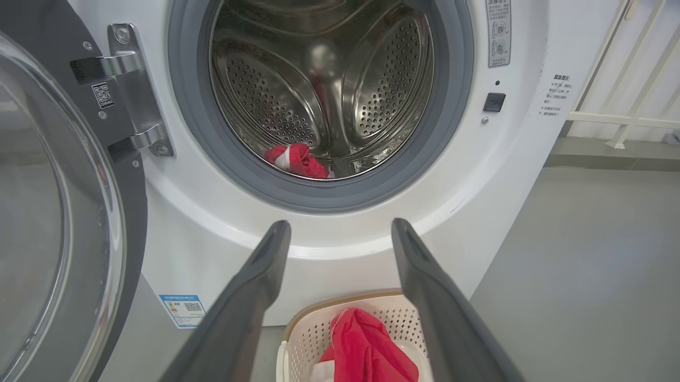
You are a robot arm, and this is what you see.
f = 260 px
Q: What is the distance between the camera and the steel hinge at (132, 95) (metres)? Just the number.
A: 0.261
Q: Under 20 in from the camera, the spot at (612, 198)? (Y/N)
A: N
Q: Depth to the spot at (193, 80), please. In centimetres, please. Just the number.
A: 27.5
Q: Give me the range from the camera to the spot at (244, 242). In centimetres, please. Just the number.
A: 39.7
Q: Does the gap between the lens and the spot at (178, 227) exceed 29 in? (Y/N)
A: N
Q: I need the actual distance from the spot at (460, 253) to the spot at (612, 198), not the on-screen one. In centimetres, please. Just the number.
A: 117.3
